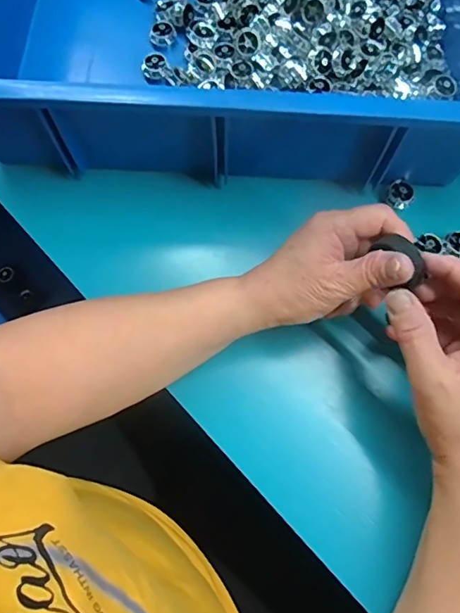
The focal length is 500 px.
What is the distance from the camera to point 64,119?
359mm

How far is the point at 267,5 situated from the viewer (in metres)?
0.47

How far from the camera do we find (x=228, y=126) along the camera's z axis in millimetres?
349

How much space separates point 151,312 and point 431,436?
0.634 feet

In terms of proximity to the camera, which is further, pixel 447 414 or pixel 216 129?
pixel 216 129

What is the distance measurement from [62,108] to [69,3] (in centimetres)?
25.2

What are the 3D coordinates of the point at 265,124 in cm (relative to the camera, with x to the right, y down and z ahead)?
(2.5, -12.9, 34.9)

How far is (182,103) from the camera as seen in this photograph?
0.34m

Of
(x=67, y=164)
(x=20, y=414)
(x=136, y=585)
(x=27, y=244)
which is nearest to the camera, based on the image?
(x=136, y=585)

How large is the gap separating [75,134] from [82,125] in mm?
13

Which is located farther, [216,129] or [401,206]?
[401,206]

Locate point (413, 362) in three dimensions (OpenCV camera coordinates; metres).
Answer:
(0.109, 0.032, 0.301)

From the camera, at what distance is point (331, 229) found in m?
0.33

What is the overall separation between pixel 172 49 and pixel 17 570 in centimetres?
44.5

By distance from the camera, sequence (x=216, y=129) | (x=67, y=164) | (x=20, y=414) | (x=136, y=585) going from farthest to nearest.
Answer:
(x=67, y=164)
(x=216, y=129)
(x=20, y=414)
(x=136, y=585)

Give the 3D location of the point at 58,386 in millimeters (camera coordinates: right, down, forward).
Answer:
(-111, 51, 322)

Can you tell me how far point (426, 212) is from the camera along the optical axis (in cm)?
60.1

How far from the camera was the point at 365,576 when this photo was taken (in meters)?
0.34

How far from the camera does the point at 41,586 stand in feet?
0.72

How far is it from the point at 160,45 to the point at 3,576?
0.45m

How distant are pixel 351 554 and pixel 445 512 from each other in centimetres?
8.3

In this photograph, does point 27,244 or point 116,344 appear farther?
point 27,244

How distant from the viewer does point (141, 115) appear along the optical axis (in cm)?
35.0
